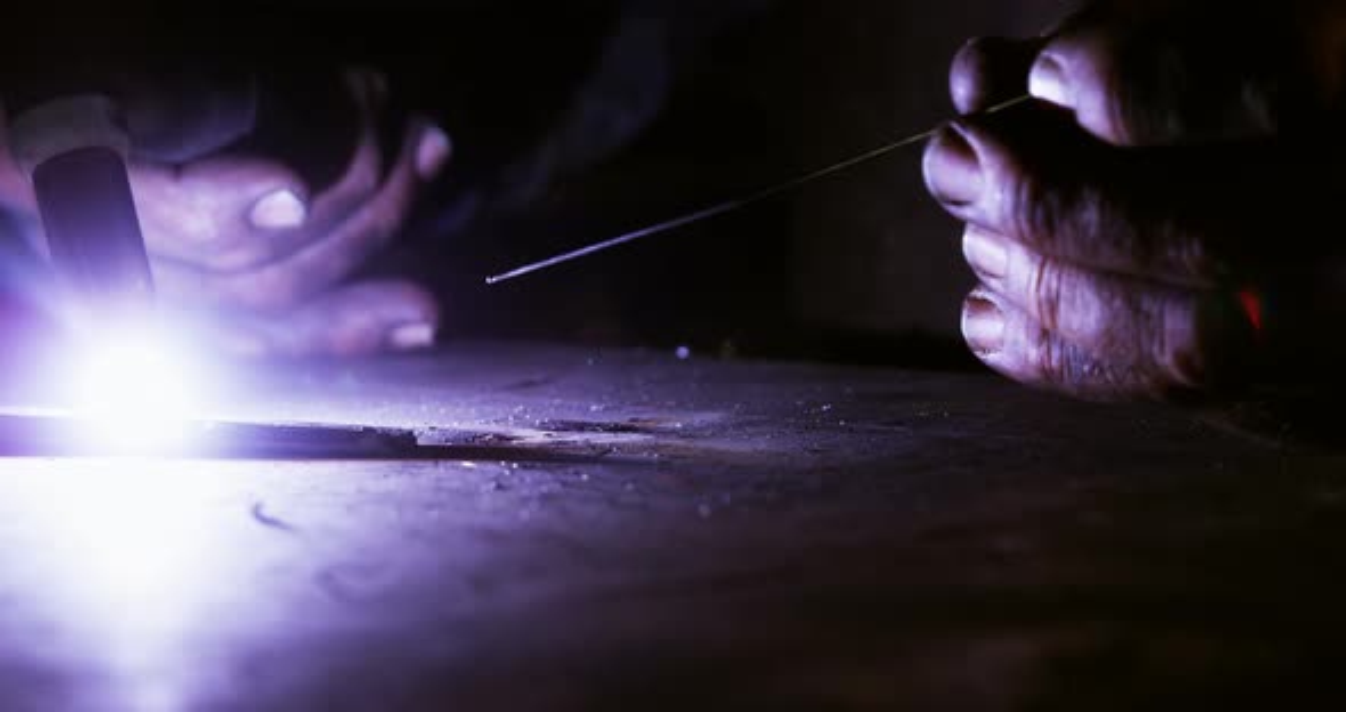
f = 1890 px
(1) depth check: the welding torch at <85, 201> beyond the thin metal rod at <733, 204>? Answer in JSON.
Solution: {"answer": true}
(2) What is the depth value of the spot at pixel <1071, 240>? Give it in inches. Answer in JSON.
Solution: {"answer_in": 12.9}
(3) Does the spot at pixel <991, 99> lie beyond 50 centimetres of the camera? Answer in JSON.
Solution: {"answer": false}
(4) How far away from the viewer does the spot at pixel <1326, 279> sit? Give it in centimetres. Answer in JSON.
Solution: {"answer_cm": 31.0}
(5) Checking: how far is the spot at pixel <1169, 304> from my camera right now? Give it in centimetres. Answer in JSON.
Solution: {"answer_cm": 32.0}
